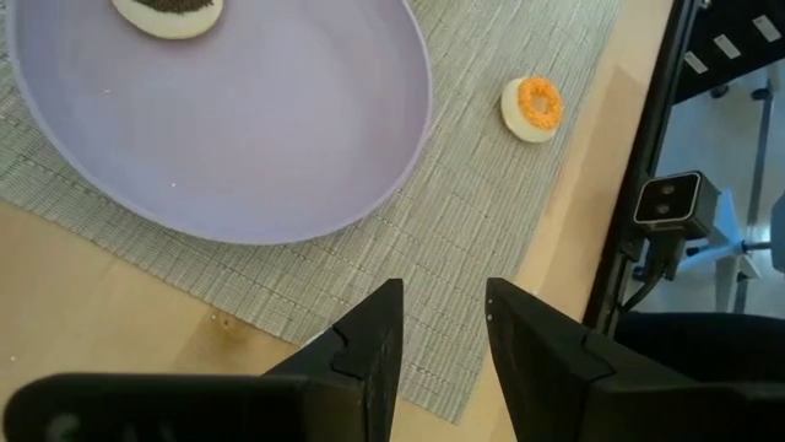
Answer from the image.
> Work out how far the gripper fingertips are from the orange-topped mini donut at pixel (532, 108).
20.8 cm
